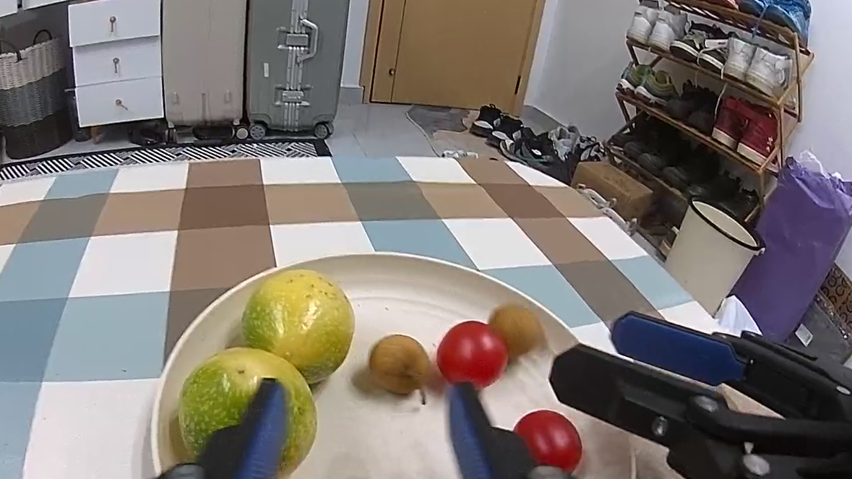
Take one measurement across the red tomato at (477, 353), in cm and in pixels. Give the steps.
True size ≈ 3.2 cm
Endpoints: (436, 348), (507, 358)
Apparent size = √((507 - 436)² + (358 - 348)²) = 72 px
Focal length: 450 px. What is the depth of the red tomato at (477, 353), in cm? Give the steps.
Distance = focal length × true size / apparent size = 450 × 3.2 / 72 = 20.0 cm
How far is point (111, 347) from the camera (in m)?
0.196
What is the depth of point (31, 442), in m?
0.144
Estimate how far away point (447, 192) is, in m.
0.378
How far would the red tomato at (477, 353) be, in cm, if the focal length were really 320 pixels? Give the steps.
Distance = focal length × true size / apparent size = 320 × 3.2 / 72 = 14.2 cm
